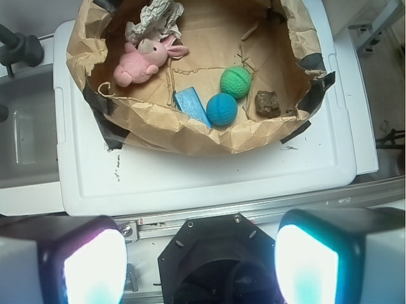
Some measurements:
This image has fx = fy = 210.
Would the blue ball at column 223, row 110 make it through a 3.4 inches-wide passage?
Yes

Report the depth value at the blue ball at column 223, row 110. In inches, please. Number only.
10.6

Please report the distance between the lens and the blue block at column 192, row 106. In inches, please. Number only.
11.1

